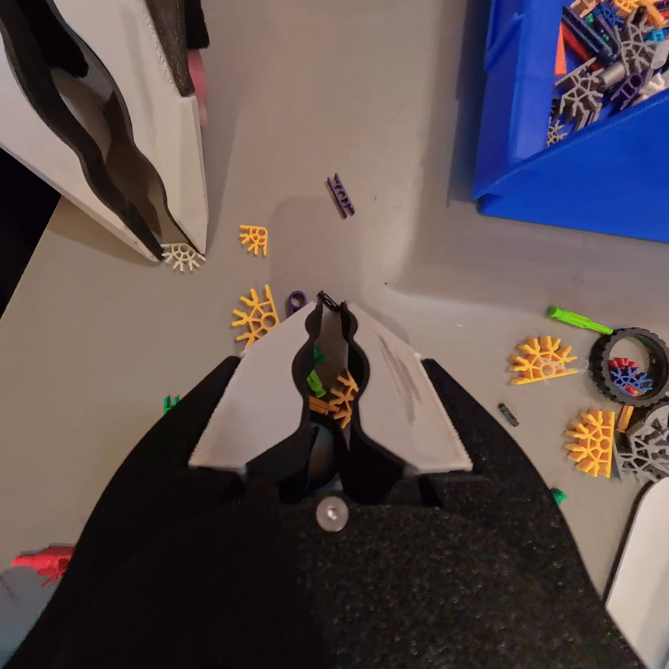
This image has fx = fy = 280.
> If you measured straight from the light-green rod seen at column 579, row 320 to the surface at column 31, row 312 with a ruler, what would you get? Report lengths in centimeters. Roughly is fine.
29 centimeters
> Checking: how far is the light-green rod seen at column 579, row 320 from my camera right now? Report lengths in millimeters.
160 millimeters
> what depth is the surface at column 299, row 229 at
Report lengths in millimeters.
154 millimeters
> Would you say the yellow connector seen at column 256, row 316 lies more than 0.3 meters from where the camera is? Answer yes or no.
No
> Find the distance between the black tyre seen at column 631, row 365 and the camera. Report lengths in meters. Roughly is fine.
0.16 meters
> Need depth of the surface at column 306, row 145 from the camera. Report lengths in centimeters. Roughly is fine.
15 centimeters
